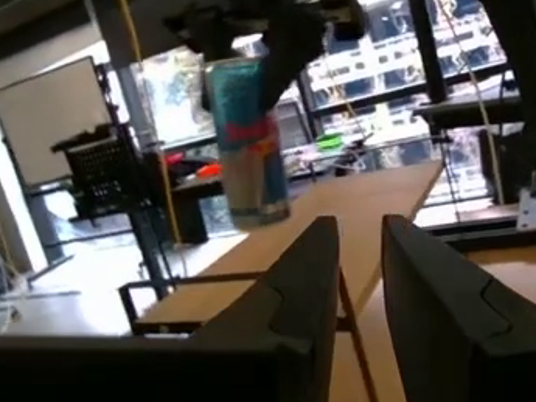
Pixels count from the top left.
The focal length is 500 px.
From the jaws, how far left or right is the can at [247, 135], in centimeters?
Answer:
5.8 centimetres to the left.
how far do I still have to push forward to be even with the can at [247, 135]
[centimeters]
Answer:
27.0 centimetres.
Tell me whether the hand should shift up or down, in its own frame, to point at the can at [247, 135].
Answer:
Down.
